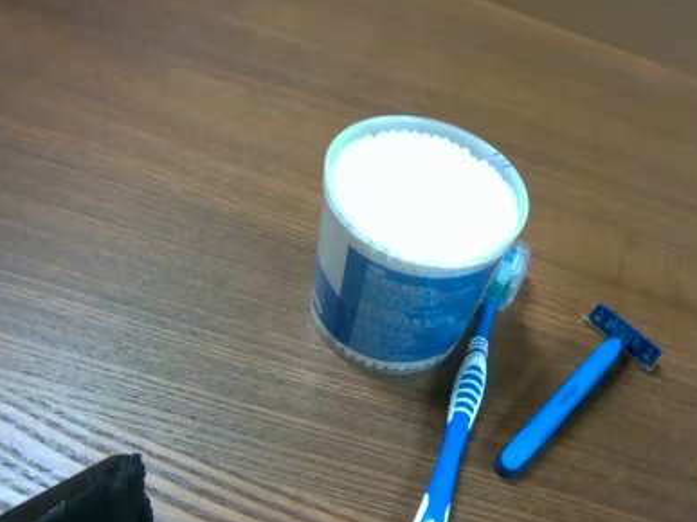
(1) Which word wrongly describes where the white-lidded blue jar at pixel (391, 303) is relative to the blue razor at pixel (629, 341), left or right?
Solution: Right.
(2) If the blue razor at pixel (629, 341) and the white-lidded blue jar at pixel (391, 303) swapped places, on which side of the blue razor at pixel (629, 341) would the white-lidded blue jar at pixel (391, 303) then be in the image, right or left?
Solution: Right.
